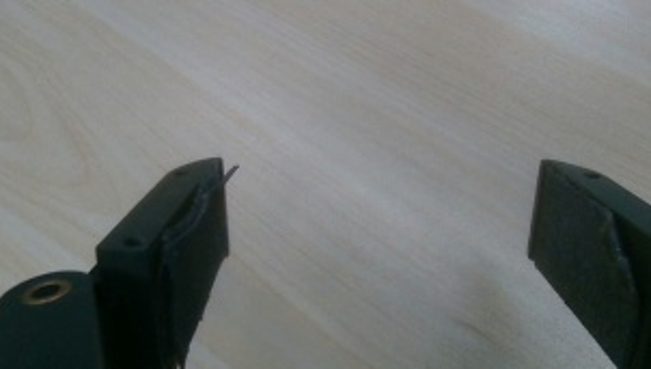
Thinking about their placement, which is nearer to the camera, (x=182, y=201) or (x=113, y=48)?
(x=182, y=201)

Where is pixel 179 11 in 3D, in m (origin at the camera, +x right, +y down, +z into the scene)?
(-0.054, -0.065, 0.173)

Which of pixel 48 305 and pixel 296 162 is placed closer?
pixel 48 305

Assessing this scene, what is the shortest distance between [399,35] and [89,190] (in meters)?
0.11

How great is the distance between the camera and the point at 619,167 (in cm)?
13.3

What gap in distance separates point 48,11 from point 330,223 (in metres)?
0.14

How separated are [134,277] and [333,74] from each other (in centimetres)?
10.7

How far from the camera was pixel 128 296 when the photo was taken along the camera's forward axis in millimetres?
66

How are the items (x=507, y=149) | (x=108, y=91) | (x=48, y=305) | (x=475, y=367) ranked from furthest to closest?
(x=108, y=91), (x=507, y=149), (x=475, y=367), (x=48, y=305)

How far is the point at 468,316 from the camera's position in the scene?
0.398 ft

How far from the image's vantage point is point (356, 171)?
14.0 cm

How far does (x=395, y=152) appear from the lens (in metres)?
0.14

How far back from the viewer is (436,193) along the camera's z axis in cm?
13.5

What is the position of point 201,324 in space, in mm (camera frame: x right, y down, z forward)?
(-32, 37, 126)

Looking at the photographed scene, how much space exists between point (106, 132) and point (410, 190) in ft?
0.33

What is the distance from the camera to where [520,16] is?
0.521ft

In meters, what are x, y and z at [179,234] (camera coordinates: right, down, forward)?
(-0.022, 0.007, 0.073)

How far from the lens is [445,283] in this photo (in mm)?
125

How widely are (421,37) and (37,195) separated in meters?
0.13

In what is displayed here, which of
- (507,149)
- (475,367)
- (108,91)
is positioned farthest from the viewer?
(108,91)

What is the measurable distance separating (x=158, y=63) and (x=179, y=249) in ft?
0.36

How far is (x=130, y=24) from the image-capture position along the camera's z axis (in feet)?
0.56
